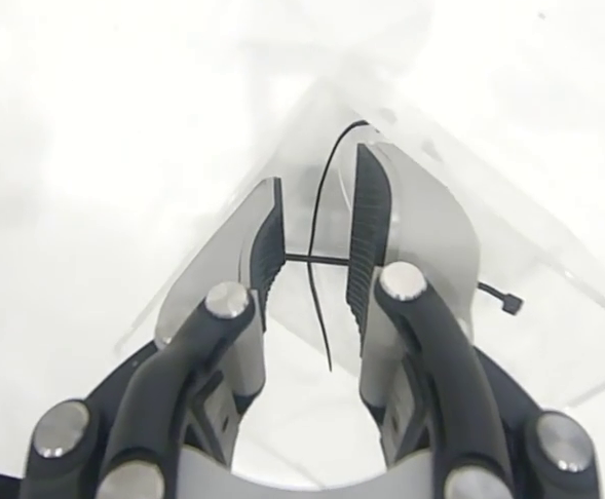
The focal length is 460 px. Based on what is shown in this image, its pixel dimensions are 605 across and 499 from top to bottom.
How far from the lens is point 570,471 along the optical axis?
6.9 centimetres

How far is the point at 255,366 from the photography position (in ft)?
0.301

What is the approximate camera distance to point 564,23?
102 mm

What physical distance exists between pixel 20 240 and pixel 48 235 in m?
0.013

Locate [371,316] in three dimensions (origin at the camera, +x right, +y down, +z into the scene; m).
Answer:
(0.013, 0.012, 0.089)

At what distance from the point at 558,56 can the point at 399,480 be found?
10.2cm

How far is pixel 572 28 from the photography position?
0.103 metres

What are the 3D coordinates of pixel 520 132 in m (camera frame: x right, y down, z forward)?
(0.059, -0.032, 0.118)

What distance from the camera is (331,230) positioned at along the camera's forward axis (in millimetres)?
144

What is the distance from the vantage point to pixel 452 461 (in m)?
0.067

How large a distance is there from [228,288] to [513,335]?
0.106 m

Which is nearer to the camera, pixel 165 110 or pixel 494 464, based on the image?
pixel 494 464

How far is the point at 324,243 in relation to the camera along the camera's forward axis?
0.482 feet

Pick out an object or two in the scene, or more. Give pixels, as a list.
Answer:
- black zip tie [309,258]
- clear plate [565,285]

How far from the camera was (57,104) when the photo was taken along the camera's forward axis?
0.137 m

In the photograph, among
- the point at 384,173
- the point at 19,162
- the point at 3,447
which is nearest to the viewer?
the point at 384,173

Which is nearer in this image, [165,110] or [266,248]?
[266,248]

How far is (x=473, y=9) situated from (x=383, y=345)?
8.3cm
